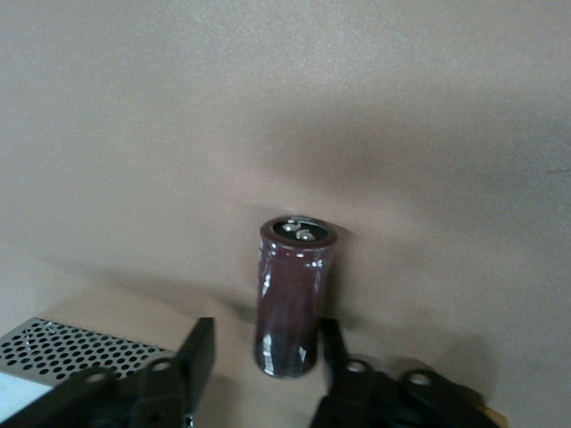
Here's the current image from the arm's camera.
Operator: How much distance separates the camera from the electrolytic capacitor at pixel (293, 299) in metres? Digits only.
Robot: 0.131
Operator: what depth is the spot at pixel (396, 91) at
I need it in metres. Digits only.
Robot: 0.121
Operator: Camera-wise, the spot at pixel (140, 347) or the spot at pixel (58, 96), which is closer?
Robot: spot at pixel (58, 96)
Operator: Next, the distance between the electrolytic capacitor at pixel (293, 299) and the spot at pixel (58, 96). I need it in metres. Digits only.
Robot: 0.140
